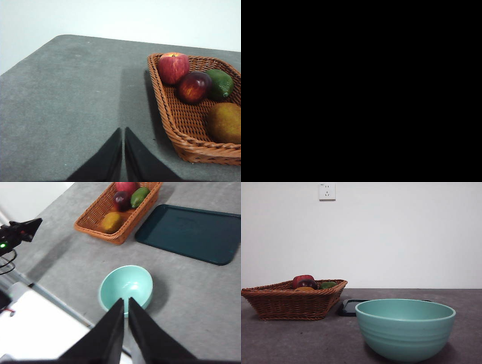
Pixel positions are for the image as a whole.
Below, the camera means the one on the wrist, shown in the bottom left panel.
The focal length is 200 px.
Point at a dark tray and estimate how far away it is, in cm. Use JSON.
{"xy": [193, 233], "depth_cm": 53.4}
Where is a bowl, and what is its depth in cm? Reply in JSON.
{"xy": [126, 286], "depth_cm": 48.2}
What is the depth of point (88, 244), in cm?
65.0
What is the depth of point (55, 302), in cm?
54.8
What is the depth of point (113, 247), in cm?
60.4
